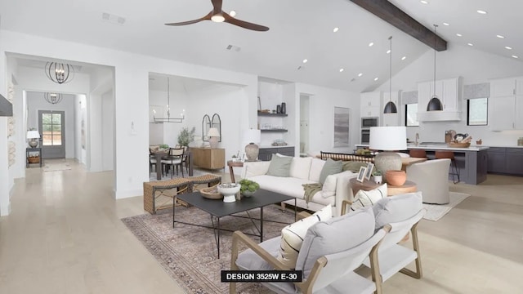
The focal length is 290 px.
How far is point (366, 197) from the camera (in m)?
2.598
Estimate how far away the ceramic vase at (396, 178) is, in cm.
347.9
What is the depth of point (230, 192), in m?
3.412
